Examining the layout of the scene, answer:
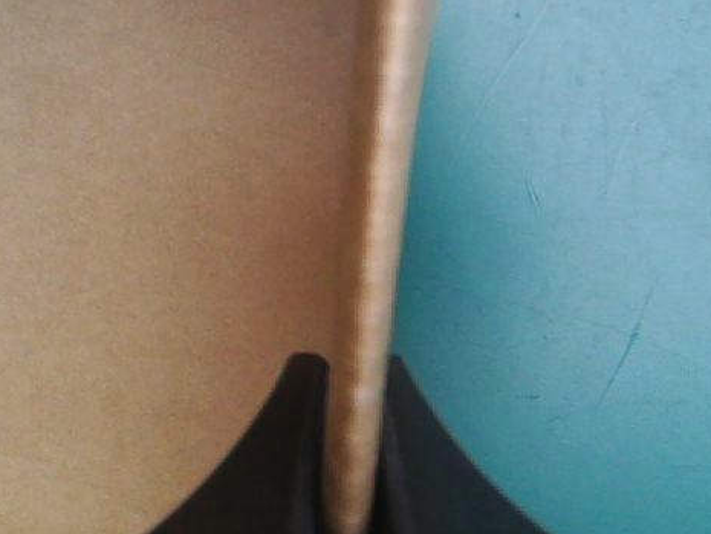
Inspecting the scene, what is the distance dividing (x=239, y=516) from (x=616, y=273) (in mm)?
189

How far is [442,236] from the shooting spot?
0.243 meters

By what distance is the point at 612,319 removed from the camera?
242 millimetres

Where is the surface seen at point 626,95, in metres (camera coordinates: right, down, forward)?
(0.082, -0.052, 0.230)

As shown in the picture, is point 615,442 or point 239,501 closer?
point 239,501

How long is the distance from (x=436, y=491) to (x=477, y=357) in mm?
169

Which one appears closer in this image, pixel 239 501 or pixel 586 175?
pixel 239 501

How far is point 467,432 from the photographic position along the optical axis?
0.253 metres

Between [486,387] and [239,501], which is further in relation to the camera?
[486,387]

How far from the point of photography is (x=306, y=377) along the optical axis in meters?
0.108

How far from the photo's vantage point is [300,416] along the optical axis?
9.7 cm

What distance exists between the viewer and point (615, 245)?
9.37 inches

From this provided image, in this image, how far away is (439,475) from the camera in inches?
3.36

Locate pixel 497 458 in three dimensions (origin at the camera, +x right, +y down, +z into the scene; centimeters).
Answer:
(4.6, 6.2, 25.4)

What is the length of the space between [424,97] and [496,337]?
8.0cm

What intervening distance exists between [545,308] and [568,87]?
6.9cm

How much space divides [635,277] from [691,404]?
43 millimetres

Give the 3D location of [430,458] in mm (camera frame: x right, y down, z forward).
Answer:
(9, 22, 89)

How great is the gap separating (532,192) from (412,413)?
151 mm

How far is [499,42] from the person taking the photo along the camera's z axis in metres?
0.231

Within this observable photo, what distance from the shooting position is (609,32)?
227mm
